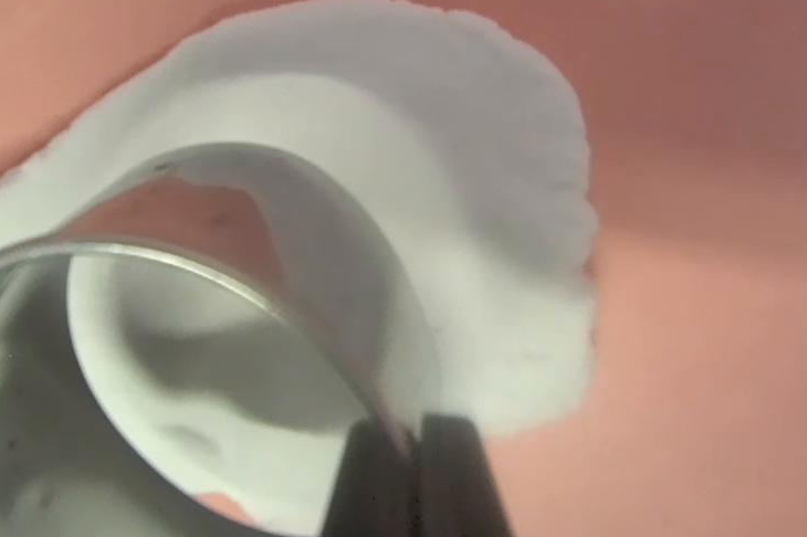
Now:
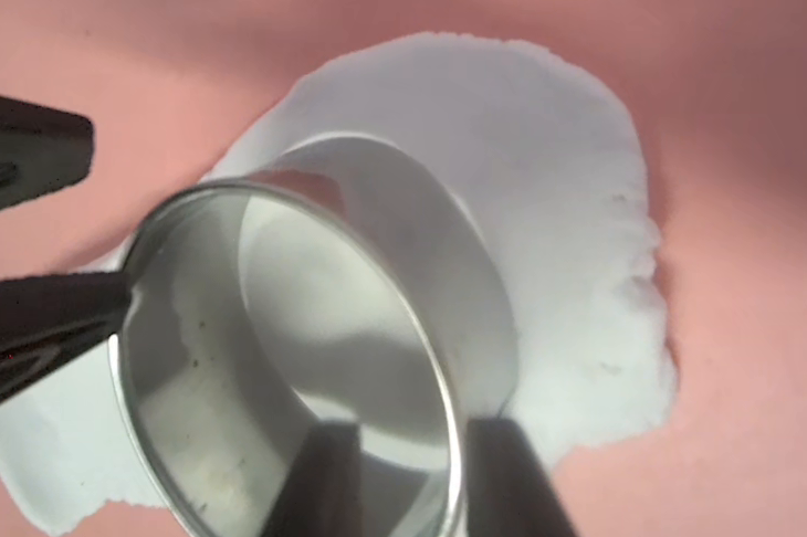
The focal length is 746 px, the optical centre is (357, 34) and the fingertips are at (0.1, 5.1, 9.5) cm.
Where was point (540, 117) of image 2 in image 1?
[482, 97]
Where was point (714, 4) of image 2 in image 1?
out of view
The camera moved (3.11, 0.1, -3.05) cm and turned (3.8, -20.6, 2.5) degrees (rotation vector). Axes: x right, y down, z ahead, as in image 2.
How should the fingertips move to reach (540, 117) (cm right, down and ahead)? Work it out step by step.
Same point in image 1: (482, 97)
Lens distortion: small
Without the rotation = (482, 97) rotated by (-3.8, 20.6, -2.5) degrees = (797, 147)
Disparity in x = 797 - 540 = 257 px
Pixels from centre = 797 - 357 = 440 px
Depth = (focal length × move right - pixels from centre × move ahead) / disparity = (746 × 3.11 - 440 × (-3.05)) / 257 = (2320.06 - (-1342)) / 257 = 3662.06 / 257 = 14.2 cm
Right of the camera = (x - centre x) × depth / focal length = (540 - 357) × 14.2 / 746 = 3.5 cm
Down from the camera = (y - centre y) × depth / focal length = (117 - 34) × 14.2 / 746 = 1.6 cm
Offset = (right, down, depth) - fingertips = (3.5, 1.6, 14.2) - (0.1, 5.1, 9.5) = (3.4, -3.5, 4.7) cm
Would closing now pinch that exact spot? no
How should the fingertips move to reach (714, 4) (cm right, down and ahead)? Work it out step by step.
Same point in image 1: out of view, so can't triangulate
Depth by eye ≈ 13.1 cm
Right of the camera = (x - centre x) × depth / focal length = (714 - 357) × 13.1 / 746 = 6.3 cm
Down from the camera = (y - centre y) × depth / focal length = (4 - 34) × 13.1 / 746 = -0.5 cm
Offset = (right, down, depth) - fingertips = (6.3, -0.5, 13.1) - (0.1, 5.1, 9.5) = (6.2, -5.6, 3.6) cm
Would closing now pinch that exact spot? no
